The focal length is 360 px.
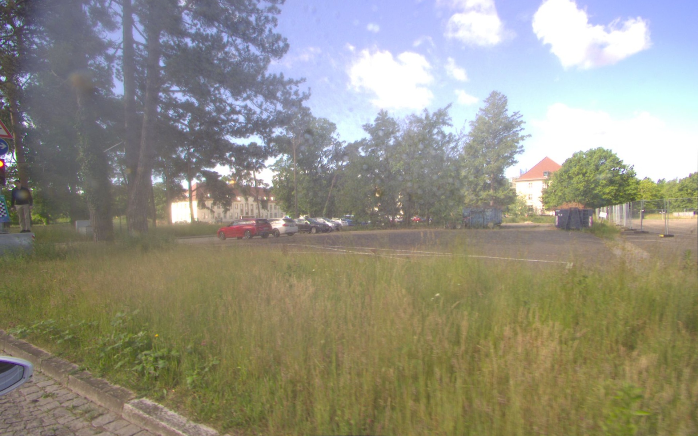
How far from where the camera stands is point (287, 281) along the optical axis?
5.38 metres

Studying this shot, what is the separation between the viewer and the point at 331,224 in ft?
113

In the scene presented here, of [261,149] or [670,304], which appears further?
[261,149]

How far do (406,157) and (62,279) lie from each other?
2803cm

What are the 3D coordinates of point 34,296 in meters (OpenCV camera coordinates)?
(-5.27, 1.15, 5.97)

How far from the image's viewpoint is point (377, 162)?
31.1 meters

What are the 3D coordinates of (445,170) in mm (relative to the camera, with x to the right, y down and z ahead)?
(8123, -4428, 30144)

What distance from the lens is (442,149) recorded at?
29.3 meters

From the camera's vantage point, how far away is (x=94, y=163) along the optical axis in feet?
47.5

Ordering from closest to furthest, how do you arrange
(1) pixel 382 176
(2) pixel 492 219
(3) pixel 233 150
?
1. (3) pixel 233 150
2. (2) pixel 492 219
3. (1) pixel 382 176

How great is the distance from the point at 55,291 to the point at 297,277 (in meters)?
3.97

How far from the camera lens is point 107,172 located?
15.0m

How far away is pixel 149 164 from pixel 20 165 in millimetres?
24539

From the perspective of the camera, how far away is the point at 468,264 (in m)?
4.78

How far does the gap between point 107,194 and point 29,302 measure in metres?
10.7

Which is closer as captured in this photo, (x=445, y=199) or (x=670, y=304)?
(x=670, y=304)

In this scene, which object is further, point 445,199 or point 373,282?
point 445,199

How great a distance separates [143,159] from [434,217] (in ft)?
74.4

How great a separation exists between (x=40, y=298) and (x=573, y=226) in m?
30.3

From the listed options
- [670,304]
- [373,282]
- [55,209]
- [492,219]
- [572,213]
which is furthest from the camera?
[55,209]

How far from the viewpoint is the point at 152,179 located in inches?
614

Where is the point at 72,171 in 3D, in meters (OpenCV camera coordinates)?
(-32.30, -5.96, 41.61)

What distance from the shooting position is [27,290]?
613cm
